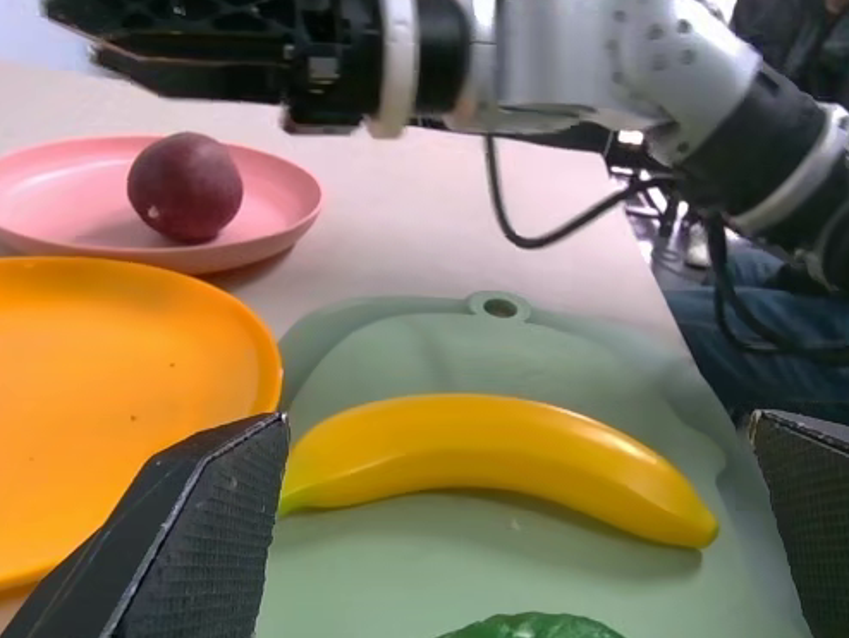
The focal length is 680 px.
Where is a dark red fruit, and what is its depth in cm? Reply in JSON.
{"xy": [186, 184], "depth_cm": 37.1}
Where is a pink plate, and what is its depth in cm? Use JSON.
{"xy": [66, 217], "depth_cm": 40.0}
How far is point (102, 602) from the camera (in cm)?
5.8
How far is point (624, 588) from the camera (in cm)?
22.0
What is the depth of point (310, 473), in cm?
22.7
